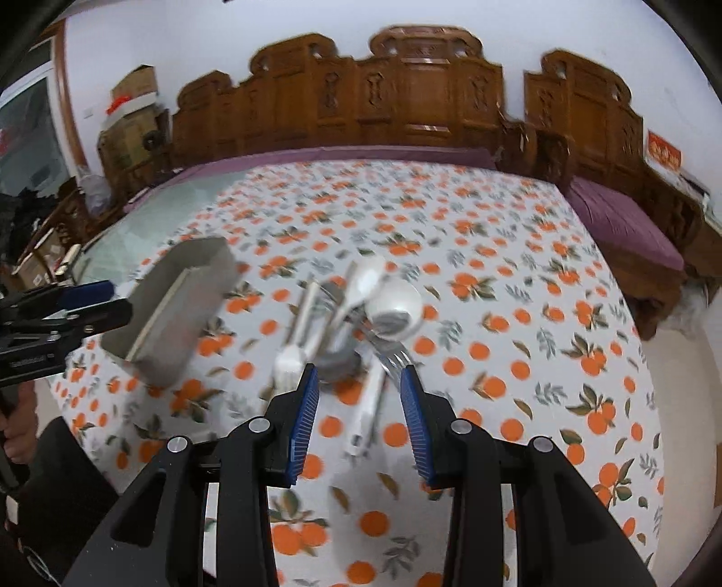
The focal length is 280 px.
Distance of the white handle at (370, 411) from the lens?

Roughly 20.0 centimeters.

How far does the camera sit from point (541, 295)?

Roughly 28.6 centimeters.

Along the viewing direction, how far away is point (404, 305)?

Roughly 27.2 centimeters.

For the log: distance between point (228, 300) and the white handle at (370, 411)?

Roughly 23.2 centimeters.

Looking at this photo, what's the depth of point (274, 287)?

Roughly 33.6 centimeters.

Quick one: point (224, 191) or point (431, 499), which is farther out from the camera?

Point (224, 191).

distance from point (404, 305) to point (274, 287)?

Roughly 16.5 centimeters.

